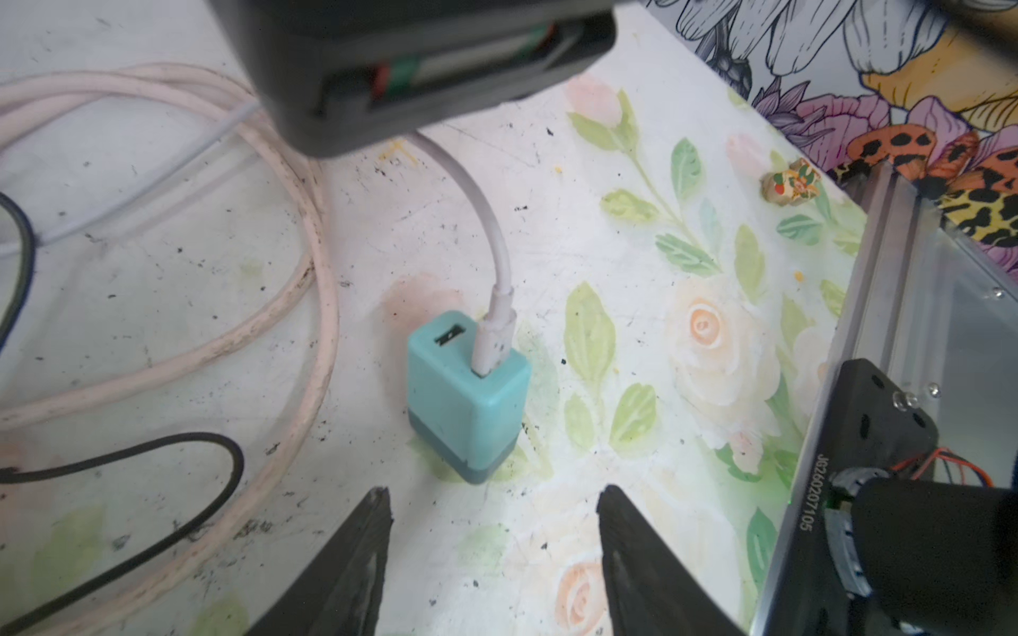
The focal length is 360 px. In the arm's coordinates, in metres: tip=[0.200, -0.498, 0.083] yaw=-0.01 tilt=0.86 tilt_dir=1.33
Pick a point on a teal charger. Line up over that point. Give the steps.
Teal charger: pixel (468, 407)
Spot straight below the gripper: (454, 489)
Error right in the image ≈ -0.004 m
Error up in the image ≈ 0.027 m
Image right, in the arm's axes = (cos(yaw), sin(yaw)) = (cos(-0.01), sin(-0.01)) = (1.000, -0.010)
Image up, in the arm's axes = (-sin(yaw), cos(yaw)) = (0.010, 1.000)
Move = error right * image right + error up * image up = -0.004 * (1.000, -0.010) + 0.027 * (0.010, 1.000) = (-0.004, 0.027) m
New position = tip + move = (0.200, -0.498) + (-0.004, 0.027) = (0.196, -0.471) m
Length of the move = sqrt((-0.004)^2 + 0.027^2) = 0.027 m
Lined up before moving (within 0.02 m)? 0.027 >= 0.02, so no
